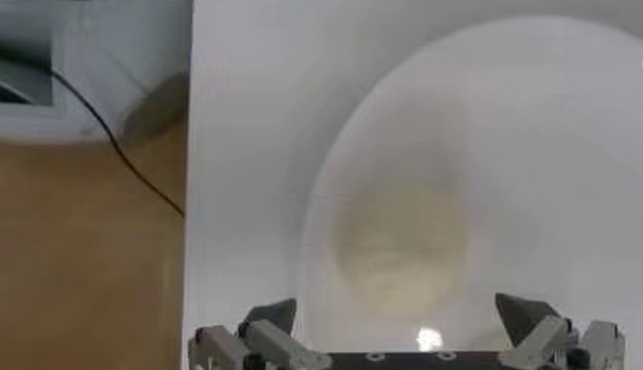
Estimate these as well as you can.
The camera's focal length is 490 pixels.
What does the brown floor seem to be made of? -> possibly wood or a wood-look material
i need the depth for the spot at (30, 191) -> 108.2 cm
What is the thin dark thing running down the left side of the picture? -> a cable
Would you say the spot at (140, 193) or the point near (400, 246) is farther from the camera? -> The spot at (140, 193)
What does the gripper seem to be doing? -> It seems to be positioned over a round white surface with a pale yellowish round shape on it, perhaps about to pick something up.
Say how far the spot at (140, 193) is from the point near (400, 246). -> 89.3 cm
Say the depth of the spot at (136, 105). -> 87.7 cm
